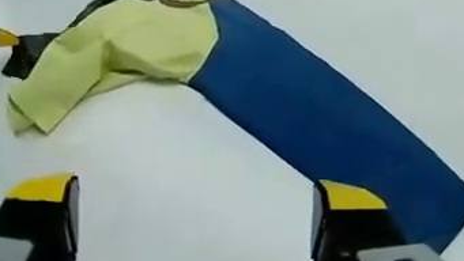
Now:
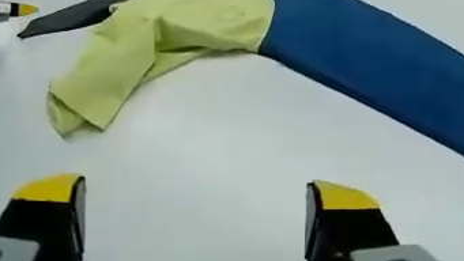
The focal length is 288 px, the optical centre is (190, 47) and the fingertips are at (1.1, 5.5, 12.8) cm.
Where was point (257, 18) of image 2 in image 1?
[196, 51]
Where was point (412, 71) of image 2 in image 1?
[329, 125]
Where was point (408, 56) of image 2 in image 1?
[329, 110]
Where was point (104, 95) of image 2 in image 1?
[52, 103]
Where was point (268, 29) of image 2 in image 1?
[203, 63]
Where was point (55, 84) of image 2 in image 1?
[12, 87]
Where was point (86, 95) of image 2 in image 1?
[37, 101]
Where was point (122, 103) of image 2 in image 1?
[66, 113]
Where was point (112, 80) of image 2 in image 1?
[61, 91]
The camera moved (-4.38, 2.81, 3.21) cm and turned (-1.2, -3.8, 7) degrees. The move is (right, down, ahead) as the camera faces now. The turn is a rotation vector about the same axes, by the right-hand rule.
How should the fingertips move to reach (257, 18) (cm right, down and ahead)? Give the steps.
Match in image 1: (196, 51)
Lens distortion: small
With the camera's turn undone = (196, 51) rotated by (1.2, 3.8, -7) degrees = (215, 43)
Disparity in x = 215 - 257 = -42 px
Pixels from centre = 215 - 190 = 25 px
Depth = (focal length * move right - pixels from centre * move ahead) / disparity = (288 * (-4.38) - 25 * 3.21) / (-42) = (-1261.44 - 80.25) / (-42) = -1341.69 / (-42) = 31.9 cm
Right of the camera: about 7.6 cm
Down from the camera: about -3.3 cm
Offset = (right, down, depth) - fingertips = (7.6, -3.3, 31.9) - (1.1, 5.5, 12.8) = (6.5, -8.8, 19.1) cm
Between the fingers? no
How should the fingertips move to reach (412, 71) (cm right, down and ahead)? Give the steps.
Match in image 1: (329, 125)
Lens distortion: too large to triangulate
Depth by eye: about 19.2 cm
Right of the camera: about 19.0 cm
Down from the camera: about 2.1 cm
Offset = (right, down, depth) - fingertips = (19.0, 2.1, 19.2) - (1.1, 5.5, 12.8) = (17.9, -3.4, 6.4) cm
Between the fingers? no
